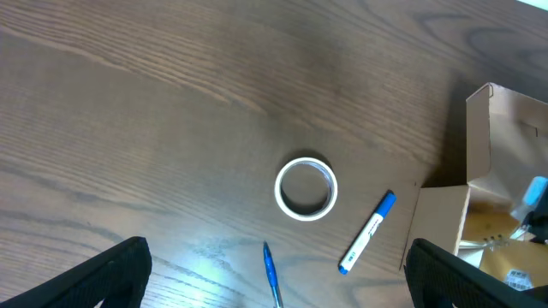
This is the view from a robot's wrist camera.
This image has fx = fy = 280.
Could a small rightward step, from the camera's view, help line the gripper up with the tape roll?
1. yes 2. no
1. yes
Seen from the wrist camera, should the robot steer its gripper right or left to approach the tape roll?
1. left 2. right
2. right
